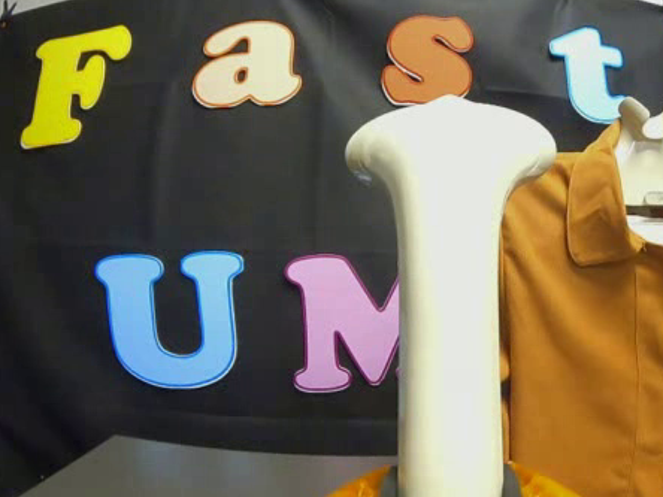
Does the spot at pixel 509,49 appear deeper in the image than the cream garment steamer at pixel 448,327?
yes

Does the spot at pixel 486,285 appear deeper in the image than the spot at pixel 559,169?
no

Does the spot at pixel 138,67 appear deeper in the image than the spot at pixel 530,352?
yes

In the actual world, the spot at pixel 559,169 is how far from the cream garment steamer at pixel 448,327, in centimeters? Just the number.
38.4

Distance, the spot at pixel 509,49 to the spot at pixel 138,67, in centimeters? Just the number.
83.5

i need the depth for the spot at pixel 320,335
(Unit: centimeters) Just the number.
94.6

